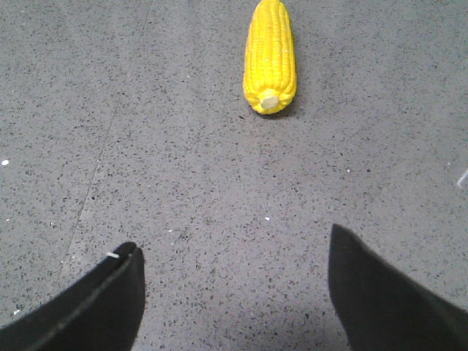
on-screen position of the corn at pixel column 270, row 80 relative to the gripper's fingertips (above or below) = Above.
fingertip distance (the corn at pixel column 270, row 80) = 23.0 cm.
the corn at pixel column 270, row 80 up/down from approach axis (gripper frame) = Up 3.1 cm.
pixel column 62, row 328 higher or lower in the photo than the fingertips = Lower.
